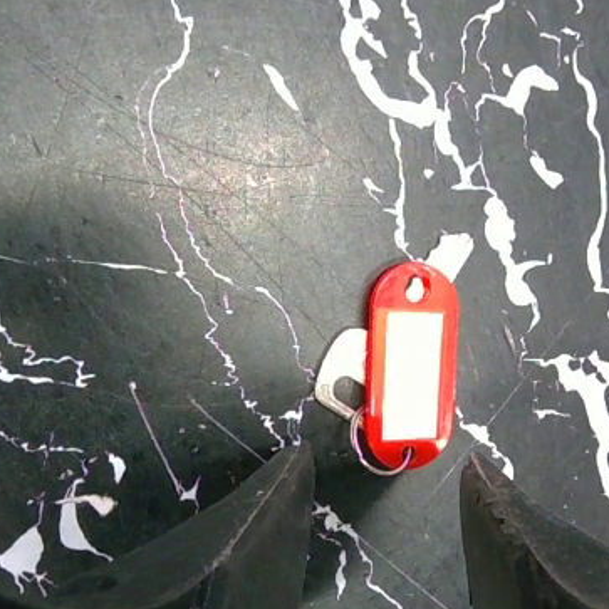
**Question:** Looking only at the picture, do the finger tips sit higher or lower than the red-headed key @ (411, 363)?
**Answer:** lower

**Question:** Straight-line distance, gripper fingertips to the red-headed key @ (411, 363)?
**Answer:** approximately 0.9in

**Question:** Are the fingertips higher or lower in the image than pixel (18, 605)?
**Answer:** higher

